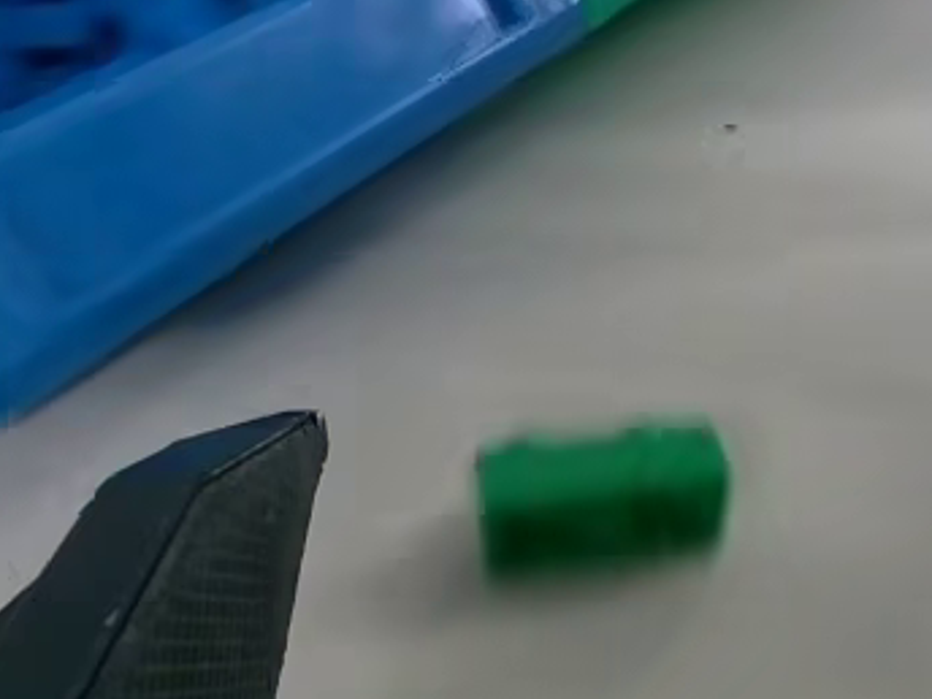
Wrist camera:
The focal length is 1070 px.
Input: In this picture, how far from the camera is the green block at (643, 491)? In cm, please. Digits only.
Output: 13.5
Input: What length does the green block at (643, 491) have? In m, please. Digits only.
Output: 0.031
